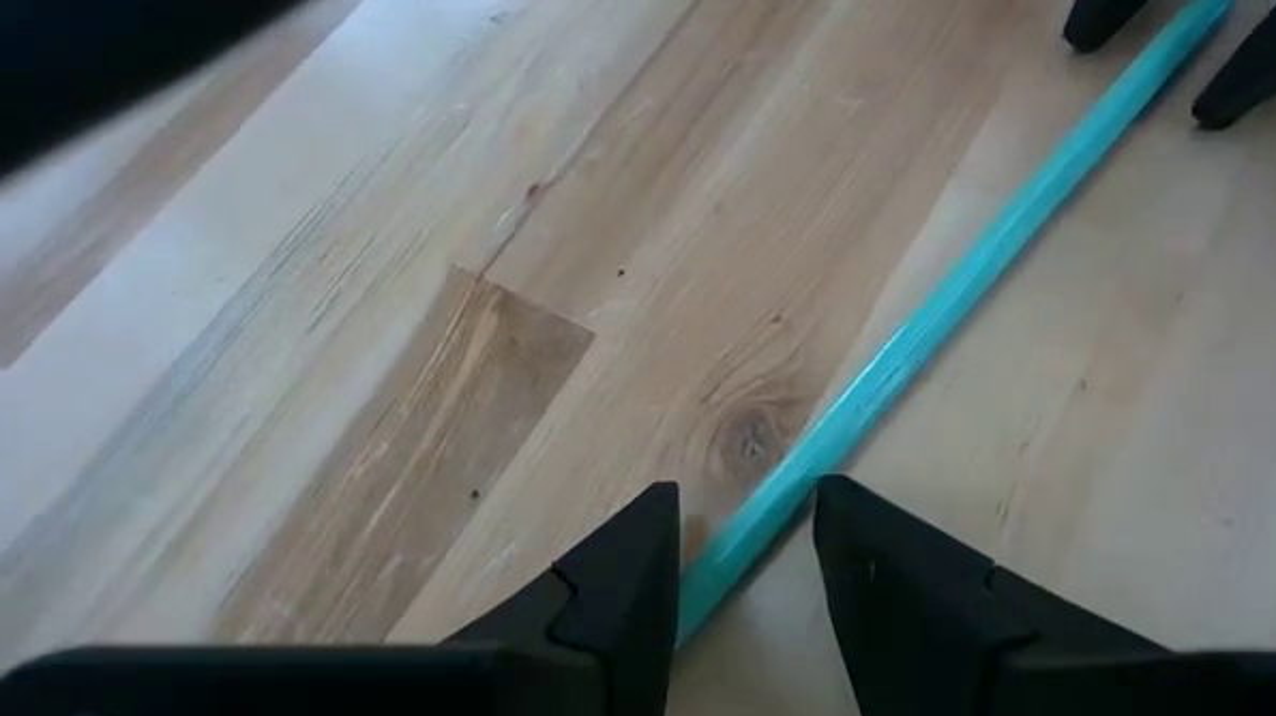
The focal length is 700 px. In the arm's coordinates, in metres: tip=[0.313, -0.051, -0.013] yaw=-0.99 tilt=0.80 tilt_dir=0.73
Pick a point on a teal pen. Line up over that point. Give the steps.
Teal pen: at (837, 431)
Going straight down, the gripper lands at: (756, 516)
Offset right in the image ≈ 0.014 m
Offset up in the image ≈ 0.014 m
Image right, in the arm's axes = (cos(yaw), sin(yaw)) = (cos(-0.99), sin(-0.99)) = (0.549, -0.836)
Image up, in the arm's axes = (-sin(yaw), cos(yaw)) = (0.836, 0.549)
Move = offset right × image right + offset up × image up = 0.014 × (0.549, -0.836) + 0.014 × (0.836, 0.549) = (0.019, -0.004) m
Target = tip + move = (0.313, -0.051) + (0.019, -0.004) = (0.332, -0.055) m
Distance to move = √(0.019² + (-0.004)²) = 0.019 m
Lined up before the move (within 0.02 m)? 0.019 < 0.02, so yes
